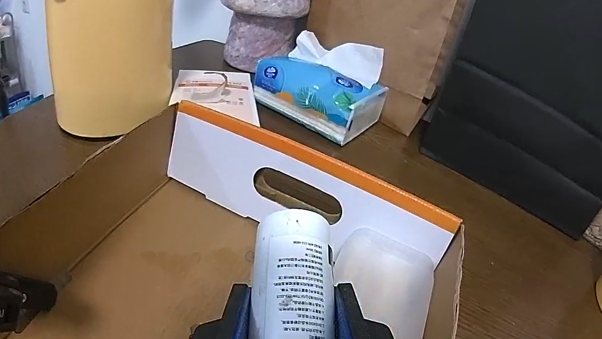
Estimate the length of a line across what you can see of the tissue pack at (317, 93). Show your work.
True size ≈ 7.4 cm
Opposite edges: (304, 126), (328, 66)
Apparent size = √((328 − 304)² + (126 − 66)²) = 65 px
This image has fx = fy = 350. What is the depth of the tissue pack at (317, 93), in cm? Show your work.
Depth = focal length × true size / apparent size = 350 × 7.4 / 65 = 39.8 cm
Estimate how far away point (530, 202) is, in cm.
35.8
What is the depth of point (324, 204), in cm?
24.5
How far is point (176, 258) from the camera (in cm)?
23.2
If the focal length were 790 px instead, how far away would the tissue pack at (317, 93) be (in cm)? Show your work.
Depth = focal length × true size / apparent size = 790 × 7.4 / 65 = 89.9 cm
